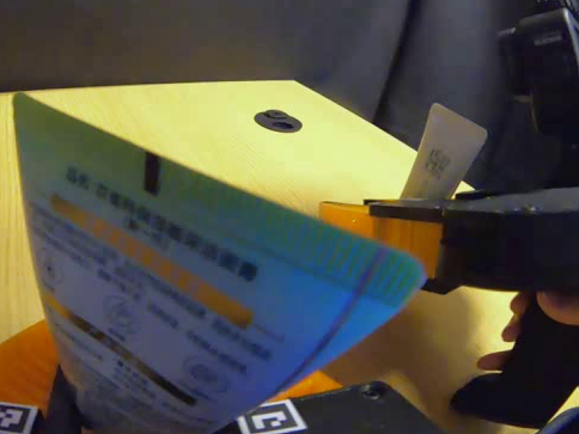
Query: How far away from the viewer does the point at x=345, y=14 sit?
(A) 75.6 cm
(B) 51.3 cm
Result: (B) 51.3 cm
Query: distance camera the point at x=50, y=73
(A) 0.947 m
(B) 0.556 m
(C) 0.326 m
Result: (C) 0.326 m
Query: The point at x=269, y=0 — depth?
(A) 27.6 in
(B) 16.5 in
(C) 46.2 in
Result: (B) 16.5 in
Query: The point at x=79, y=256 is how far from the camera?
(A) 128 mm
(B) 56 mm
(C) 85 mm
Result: (B) 56 mm
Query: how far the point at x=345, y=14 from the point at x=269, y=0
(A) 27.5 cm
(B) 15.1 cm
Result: (B) 15.1 cm
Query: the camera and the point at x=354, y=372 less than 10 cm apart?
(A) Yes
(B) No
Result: (B) No
